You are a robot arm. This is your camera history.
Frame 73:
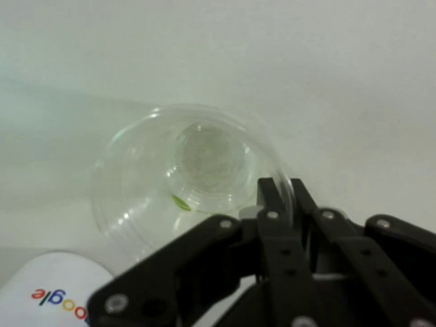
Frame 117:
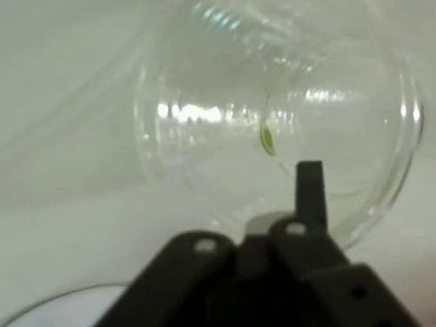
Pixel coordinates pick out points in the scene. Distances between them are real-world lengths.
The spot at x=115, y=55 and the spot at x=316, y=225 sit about 10.3 centimetres from each other.
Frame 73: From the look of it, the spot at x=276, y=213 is 12.8 centimetres from the camera.
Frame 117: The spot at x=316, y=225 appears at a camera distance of 12.6 centimetres.
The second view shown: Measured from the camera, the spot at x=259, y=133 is 26.3 centimetres away.
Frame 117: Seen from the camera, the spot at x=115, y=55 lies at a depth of 19.8 centimetres.
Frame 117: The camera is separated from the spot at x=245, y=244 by 12.9 centimetres.
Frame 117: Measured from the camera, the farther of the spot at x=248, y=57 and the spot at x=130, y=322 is the spot at x=248, y=57.
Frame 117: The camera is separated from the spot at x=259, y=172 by 28.4 centimetres.
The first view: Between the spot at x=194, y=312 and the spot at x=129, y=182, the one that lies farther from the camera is the spot at x=129, y=182.
